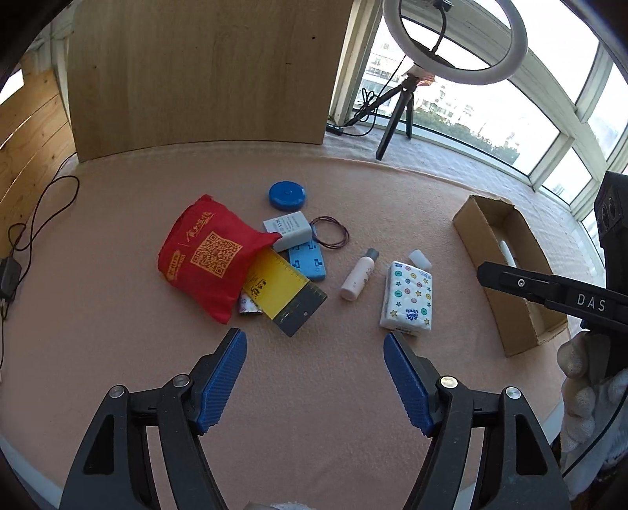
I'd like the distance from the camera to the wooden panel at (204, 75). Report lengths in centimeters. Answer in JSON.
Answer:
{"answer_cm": 27.3}
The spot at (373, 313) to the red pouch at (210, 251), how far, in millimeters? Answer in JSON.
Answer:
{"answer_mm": 178}
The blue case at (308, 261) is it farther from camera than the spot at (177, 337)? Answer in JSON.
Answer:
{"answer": true}
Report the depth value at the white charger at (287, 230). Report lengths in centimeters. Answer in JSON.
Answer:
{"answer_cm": 25.6}
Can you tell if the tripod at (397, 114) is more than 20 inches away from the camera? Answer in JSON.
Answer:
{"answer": false}
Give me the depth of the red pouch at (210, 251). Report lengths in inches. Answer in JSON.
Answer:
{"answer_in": 7.9}
